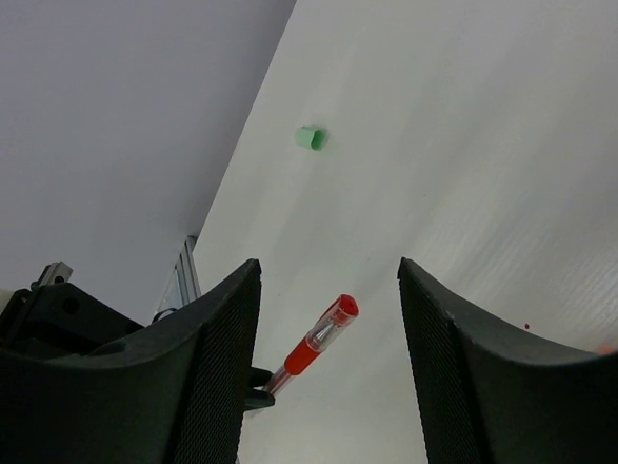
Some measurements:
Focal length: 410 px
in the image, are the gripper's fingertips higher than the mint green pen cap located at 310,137 no
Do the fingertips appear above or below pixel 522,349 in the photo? above
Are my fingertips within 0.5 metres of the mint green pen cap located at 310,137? yes
